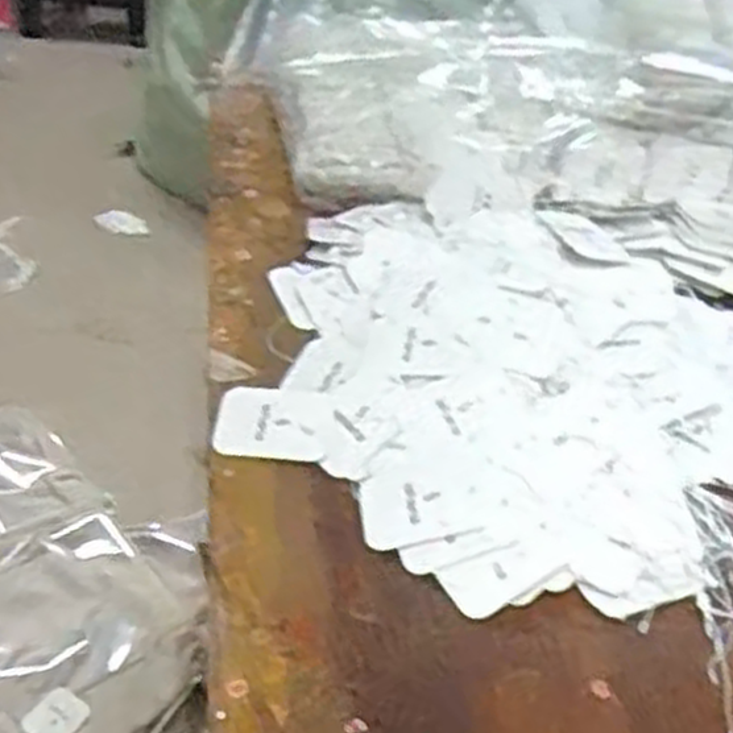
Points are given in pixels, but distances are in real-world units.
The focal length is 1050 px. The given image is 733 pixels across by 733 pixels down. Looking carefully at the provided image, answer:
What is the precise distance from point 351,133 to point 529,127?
0.141 m

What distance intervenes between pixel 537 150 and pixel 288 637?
47.5cm

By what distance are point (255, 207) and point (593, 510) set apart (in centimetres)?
37.3

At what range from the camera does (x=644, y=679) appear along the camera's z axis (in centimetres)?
53.3

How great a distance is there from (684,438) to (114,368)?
1.291 m

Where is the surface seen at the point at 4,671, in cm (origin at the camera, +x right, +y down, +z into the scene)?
(-39.9, 33.7, 112.0)

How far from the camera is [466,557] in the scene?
56.4cm

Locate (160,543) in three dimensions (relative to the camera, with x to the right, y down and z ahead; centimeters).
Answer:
(-27.2, 23.4, 135.8)

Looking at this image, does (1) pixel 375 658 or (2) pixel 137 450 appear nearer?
(1) pixel 375 658

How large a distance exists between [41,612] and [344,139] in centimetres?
70.6

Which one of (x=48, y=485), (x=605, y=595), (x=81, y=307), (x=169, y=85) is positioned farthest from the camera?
(x=169, y=85)

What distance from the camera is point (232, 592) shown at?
1.787 feet

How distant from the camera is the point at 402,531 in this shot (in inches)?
22.64

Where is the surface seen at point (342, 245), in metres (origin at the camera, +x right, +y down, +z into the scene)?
(-0.018, -0.084, 0.754)

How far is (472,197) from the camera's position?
79.3 cm

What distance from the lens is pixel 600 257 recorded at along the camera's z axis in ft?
2.446

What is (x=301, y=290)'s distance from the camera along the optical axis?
2.408ft

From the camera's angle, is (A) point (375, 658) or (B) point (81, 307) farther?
(B) point (81, 307)

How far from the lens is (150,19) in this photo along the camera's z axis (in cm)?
210.1

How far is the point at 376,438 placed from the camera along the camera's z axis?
2.029ft

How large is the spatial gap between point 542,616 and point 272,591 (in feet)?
0.470

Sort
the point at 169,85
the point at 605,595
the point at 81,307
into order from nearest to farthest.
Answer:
the point at 605,595, the point at 81,307, the point at 169,85

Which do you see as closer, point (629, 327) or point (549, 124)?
point (629, 327)
